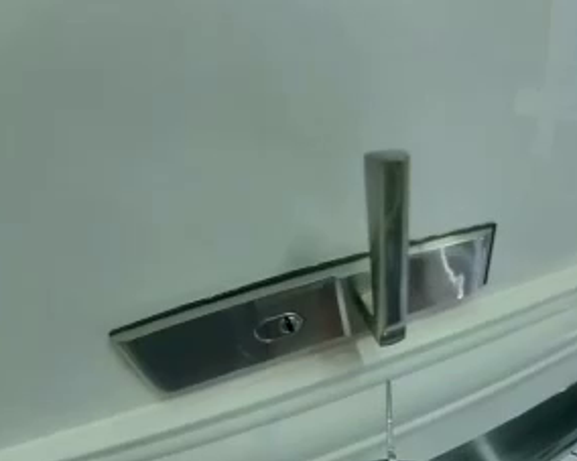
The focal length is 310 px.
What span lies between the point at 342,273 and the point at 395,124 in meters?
0.117

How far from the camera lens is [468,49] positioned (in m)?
0.189

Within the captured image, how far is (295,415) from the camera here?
255 millimetres

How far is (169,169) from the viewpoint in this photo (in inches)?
7.98

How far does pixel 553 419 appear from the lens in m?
0.347

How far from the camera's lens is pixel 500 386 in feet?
0.882

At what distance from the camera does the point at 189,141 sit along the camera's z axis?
0.198 m

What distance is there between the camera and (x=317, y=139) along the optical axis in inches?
8.16

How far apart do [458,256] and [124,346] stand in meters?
0.299

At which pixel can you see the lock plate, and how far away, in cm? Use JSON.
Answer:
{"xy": [311, 319], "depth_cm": 25.4}

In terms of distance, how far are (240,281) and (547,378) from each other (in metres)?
0.508

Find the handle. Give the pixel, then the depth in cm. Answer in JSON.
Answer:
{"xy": [385, 246], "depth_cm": 17.5}

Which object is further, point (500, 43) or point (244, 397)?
point (244, 397)

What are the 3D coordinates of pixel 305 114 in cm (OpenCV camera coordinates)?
(0.9, -7.3, 20.1)

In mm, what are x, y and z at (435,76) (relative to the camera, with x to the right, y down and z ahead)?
(93, -113, 196)

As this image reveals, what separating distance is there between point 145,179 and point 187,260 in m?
0.062

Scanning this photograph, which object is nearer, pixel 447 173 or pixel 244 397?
pixel 447 173

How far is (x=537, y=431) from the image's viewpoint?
13.42 inches
